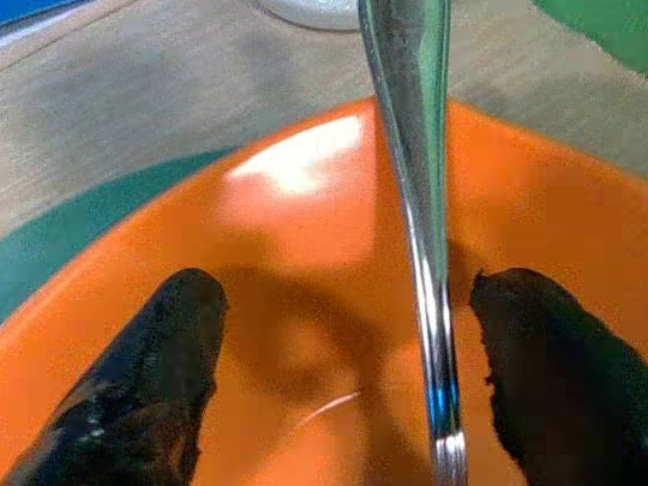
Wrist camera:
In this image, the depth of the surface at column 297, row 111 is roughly 20.7 cm.
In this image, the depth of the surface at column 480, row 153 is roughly 11.7 cm.
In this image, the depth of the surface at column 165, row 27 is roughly 23.0 cm.
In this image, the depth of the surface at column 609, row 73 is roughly 21.1 cm.
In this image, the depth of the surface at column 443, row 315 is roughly 10.2 cm.
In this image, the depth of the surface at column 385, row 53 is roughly 10.9 cm.
